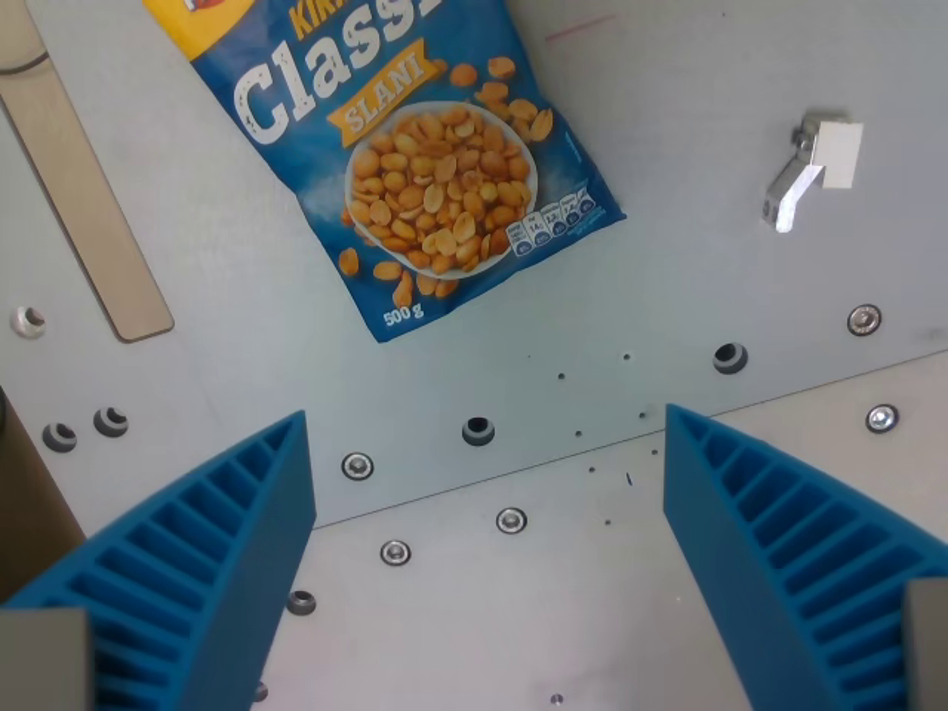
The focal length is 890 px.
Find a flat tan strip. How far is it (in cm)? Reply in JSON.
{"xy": [80, 191], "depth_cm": 44.3}
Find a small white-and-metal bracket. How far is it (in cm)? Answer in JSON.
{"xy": [812, 163], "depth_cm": 43.4}
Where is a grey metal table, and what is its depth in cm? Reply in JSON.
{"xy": [695, 252], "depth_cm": 46.6}
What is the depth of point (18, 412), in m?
0.496
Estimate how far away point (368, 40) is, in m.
0.390
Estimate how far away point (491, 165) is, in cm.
42.1
